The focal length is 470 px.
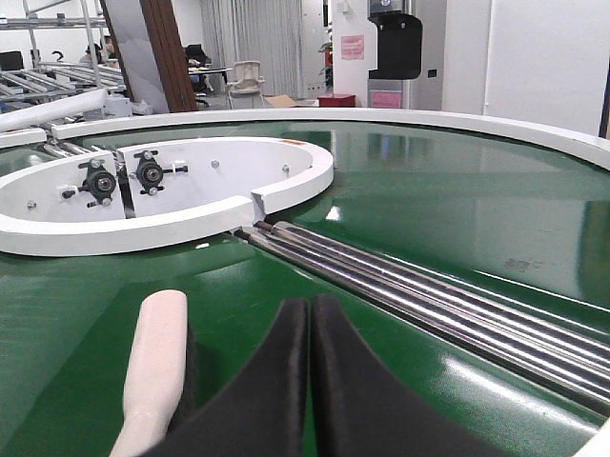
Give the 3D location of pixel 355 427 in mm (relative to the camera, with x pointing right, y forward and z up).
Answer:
(7, 64, -29)

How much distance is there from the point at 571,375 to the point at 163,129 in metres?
1.490

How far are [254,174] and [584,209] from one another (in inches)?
27.32

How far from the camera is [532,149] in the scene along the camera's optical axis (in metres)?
1.062

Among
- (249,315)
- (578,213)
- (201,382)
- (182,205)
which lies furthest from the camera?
(182,205)

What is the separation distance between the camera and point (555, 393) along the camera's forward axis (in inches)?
13.76

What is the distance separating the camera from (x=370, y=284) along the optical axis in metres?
0.517

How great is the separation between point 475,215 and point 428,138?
58.6cm

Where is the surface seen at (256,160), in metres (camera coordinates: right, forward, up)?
(-0.118, 1.122, 0.127)

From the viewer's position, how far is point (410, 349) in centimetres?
40.6

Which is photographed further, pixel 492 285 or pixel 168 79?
pixel 168 79

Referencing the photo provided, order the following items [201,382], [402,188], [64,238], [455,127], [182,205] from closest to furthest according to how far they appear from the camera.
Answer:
[201,382], [64,238], [402,188], [182,205], [455,127]

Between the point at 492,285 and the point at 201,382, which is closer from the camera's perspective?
the point at 201,382

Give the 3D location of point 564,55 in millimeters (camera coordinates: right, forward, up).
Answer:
(1635, 3010, 1001)

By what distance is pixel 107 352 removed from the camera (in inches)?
16.66

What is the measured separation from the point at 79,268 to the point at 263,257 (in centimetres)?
22.6

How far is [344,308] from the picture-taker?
47.1 centimetres

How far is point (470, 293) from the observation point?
486 mm

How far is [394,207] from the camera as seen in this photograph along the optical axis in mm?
745

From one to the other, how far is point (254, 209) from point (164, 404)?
428 mm

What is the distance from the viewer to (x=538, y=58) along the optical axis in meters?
3.138

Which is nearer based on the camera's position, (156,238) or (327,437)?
(327,437)

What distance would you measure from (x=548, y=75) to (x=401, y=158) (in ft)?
8.549
